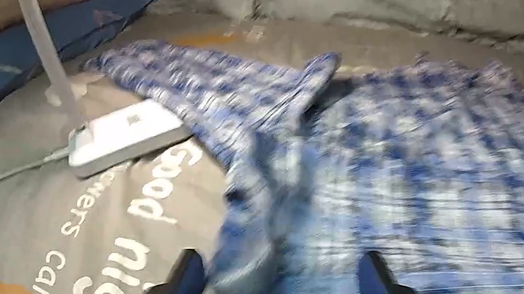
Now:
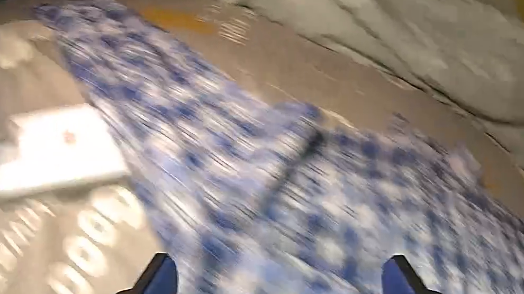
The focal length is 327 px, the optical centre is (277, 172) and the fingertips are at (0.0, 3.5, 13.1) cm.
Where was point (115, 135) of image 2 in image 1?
[171, 108]
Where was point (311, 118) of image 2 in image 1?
[331, 60]
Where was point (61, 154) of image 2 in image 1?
[128, 129]
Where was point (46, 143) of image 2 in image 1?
[115, 126]
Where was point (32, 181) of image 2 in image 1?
[107, 151]
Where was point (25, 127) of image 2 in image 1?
[95, 124]
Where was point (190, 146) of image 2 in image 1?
[234, 104]
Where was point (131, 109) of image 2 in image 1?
[180, 96]
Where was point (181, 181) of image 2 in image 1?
[229, 118]
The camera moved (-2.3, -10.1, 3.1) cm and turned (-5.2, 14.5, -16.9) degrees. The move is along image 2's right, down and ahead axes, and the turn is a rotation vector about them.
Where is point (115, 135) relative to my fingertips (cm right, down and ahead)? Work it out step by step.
Match in image 1: (171, 108)
Lens distortion: significant, but it mostly cancels in the depth
With the camera's turn undone = (171, 108) rotated by (5.2, -14.5, 16.9) degrees = (99, 21)
Parallax in y = 21 - 135 = -114 px
Pixels from centre = 21 - 172 = -151 px
Depth = (focal length × move down - pixels from centre × move ahead) / parallax = (327 × (-10.1) - (-151) × 3.1) / (-114) = (-3302.7 - (-468.1)) / (-114) = -2834.6 / (-114) = 24.9 cm
Right of the camera ≈ -13.6 cm
Down from the camera ≈ -3.0 cm
From the fingertips = (right, down, depth) - fingertips = (-13.6, -3.0, 24.9) - (0.0, 3.5, 13.1) = (-13.6, -6.5, 11.8) cm
Is that point where the fingertips would close? no
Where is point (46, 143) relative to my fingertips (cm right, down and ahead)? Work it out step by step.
Match in image 1: (115, 126)
Lens distortion: too large to triangulate
Depth ≈ 20.4 cm
Right of the camera ≈ -17.7 cm
Down from the camera ≈ -2.2 cm
From the fingertips = (right, down, depth) - fingertips = (-17.7, -2.2, 20.4) - (0.0, 3.5, 13.1) = (-17.7, -5.7, 7.3) cm
Is that point where the fingertips would close? no
